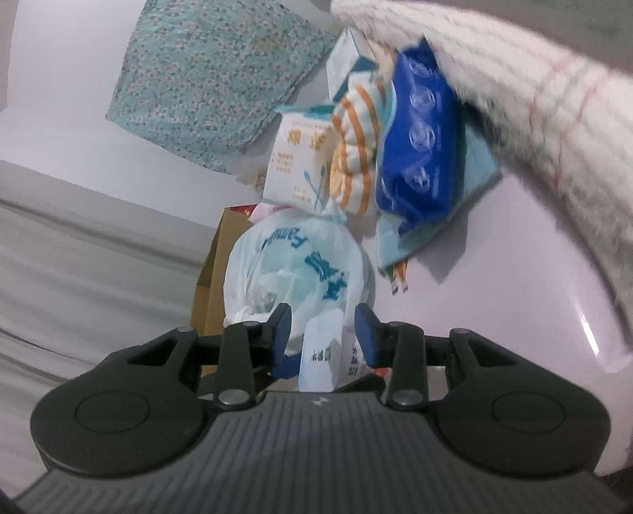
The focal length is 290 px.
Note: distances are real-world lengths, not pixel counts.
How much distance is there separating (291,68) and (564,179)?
1829 mm

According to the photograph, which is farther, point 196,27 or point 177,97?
point 177,97

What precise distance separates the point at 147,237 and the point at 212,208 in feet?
1.624

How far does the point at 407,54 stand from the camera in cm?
16.1

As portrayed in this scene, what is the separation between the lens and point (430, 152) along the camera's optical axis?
154 mm

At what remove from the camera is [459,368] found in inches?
2.70

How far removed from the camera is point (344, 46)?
0.306m

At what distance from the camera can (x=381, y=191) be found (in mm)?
195

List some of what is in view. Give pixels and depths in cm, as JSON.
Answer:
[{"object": "floral pillow", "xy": [206, 79], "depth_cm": 157.3}, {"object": "cardboard box", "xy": [214, 277], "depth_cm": 45.5}]

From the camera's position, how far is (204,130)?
1.831m

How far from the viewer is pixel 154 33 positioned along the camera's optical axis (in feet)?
4.318

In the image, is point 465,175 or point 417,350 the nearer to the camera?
point 417,350

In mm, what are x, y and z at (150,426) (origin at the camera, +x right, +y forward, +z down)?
(-34, 44, 36)

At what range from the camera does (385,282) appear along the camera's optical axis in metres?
0.262

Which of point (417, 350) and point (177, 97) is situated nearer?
point (417, 350)

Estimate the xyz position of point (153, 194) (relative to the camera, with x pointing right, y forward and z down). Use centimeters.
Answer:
(-110.8, 173.1, -34.9)

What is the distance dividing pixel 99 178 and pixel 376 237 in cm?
204.4

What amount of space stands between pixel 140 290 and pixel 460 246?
5.997 feet
